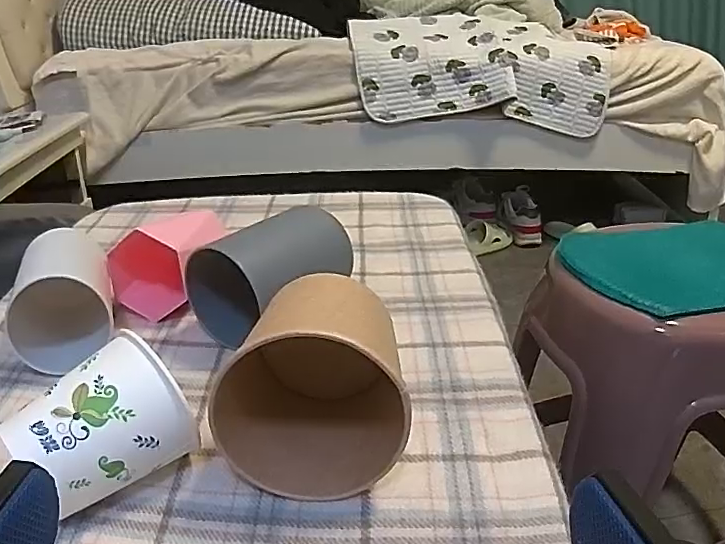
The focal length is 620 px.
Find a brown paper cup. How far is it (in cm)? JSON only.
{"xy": [308, 406], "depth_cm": 33.0}
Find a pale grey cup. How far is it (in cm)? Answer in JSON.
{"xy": [214, 280], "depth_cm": 41.5}
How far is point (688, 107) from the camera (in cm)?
142.1
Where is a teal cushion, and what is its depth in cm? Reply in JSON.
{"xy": [664, 271], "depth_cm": 55.4}
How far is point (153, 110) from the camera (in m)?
1.532
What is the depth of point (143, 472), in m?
0.270
